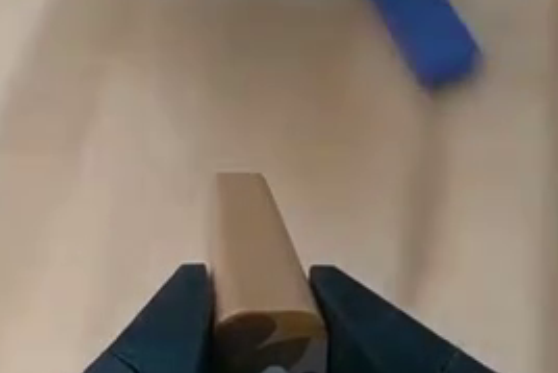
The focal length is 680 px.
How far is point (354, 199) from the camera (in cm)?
26.7
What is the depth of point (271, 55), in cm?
30.7
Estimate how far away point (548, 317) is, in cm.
23.5
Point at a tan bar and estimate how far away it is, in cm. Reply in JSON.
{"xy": [250, 257], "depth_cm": 10.5}
